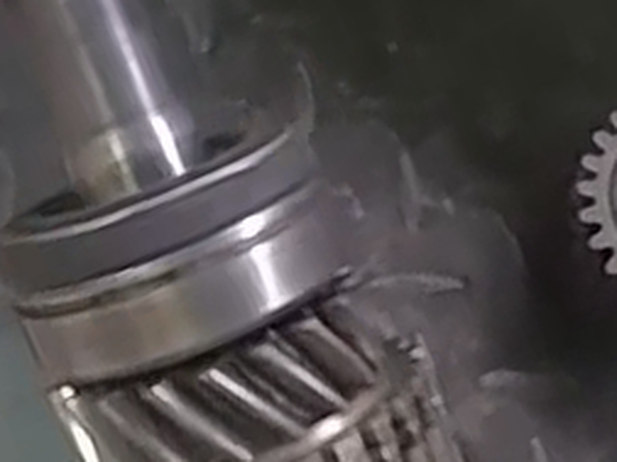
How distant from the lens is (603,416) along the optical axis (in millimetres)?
388

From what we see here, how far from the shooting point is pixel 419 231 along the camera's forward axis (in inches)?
15.88

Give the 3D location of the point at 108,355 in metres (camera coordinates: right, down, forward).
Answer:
(-0.025, 0.016, 0.190)

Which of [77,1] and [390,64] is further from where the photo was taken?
[390,64]

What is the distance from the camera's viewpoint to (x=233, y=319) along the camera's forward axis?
189mm

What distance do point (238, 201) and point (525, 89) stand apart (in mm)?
248

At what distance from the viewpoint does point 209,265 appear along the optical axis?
7.37 inches

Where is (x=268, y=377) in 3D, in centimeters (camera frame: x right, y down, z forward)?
(-0.5, 1.9, 19.5)

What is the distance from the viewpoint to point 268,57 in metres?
0.425

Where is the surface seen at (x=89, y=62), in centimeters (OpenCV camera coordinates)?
(-2.9, -2.2, 19.5)

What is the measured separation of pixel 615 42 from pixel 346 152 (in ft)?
0.279

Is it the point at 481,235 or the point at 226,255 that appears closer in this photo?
the point at 226,255

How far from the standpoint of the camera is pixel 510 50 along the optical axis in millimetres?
428

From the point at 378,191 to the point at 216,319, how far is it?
22.4 cm

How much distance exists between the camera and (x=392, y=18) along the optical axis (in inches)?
16.95

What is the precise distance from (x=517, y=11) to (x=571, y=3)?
1.6cm

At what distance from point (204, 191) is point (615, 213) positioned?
207 mm

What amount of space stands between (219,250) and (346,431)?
0.030 meters

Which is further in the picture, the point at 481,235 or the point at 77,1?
the point at 481,235

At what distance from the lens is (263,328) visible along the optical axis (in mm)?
192

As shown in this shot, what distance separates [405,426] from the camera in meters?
0.200
